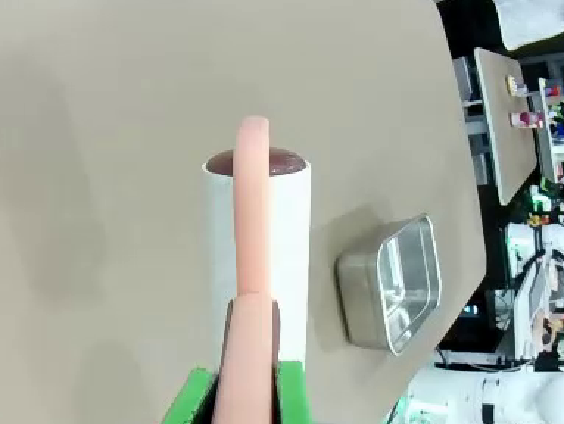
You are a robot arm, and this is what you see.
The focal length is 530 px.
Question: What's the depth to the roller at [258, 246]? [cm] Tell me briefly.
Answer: The roller at [258, 246] sits about 17.8 cm away.

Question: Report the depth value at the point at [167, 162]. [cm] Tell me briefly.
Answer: The depth is 38.6 cm.

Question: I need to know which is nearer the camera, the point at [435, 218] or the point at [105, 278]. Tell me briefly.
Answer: The point at [105, 278] sits closer.

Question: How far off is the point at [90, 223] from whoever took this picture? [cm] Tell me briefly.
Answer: Depth: 32.6 cm.

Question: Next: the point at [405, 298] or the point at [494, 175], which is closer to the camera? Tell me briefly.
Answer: The point at [405, 298], by the look of it.

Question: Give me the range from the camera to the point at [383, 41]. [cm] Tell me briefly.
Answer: 76.2 cm, roughly.

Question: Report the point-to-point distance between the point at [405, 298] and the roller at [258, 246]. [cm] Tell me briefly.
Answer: Best guess: 55.4 cm.

